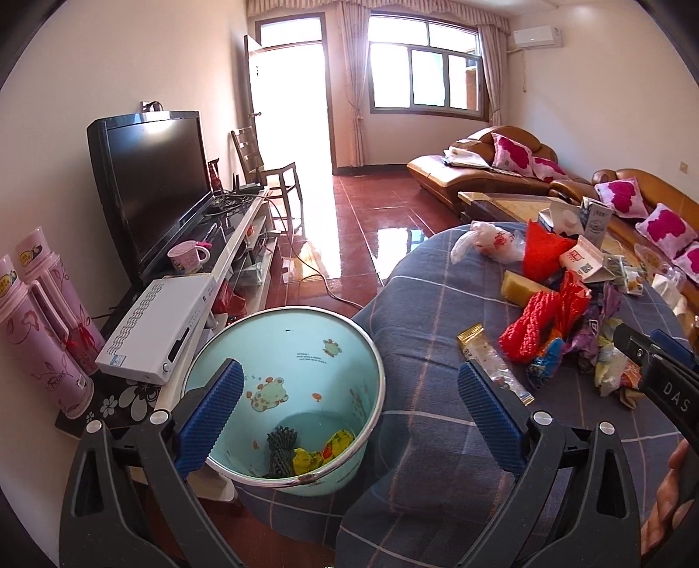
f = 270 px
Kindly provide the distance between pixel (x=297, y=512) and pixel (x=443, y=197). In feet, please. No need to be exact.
About 7 feet.
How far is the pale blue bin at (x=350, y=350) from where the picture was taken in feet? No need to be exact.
About 1 foot.
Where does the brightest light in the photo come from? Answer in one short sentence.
The brightest light comes from the open doorway and the window at the back of the room.
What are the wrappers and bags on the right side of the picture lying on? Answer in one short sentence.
They are lying on a dark blue-grey checked cloth.
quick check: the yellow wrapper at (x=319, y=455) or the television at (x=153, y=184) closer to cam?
The yellow wrapper.
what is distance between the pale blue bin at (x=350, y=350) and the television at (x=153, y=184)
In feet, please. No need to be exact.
About 3 feet.
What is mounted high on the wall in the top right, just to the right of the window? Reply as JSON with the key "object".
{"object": "air conditioner"}
